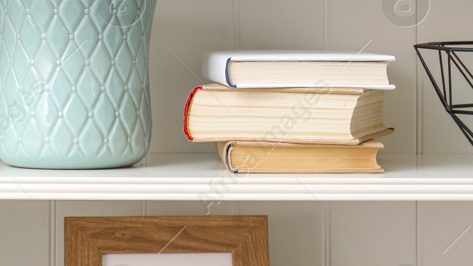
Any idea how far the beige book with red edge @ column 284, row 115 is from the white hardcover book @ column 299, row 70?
0.04 m
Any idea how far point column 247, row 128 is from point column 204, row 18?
0.20 m
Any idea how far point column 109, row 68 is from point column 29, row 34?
0.07 m
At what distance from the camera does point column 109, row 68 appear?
1.25 m
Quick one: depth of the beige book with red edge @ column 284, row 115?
1.22 m
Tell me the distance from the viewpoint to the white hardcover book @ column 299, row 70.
1.22 m
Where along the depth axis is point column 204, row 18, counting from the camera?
1.39 m
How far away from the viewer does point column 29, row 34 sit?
1.25 m
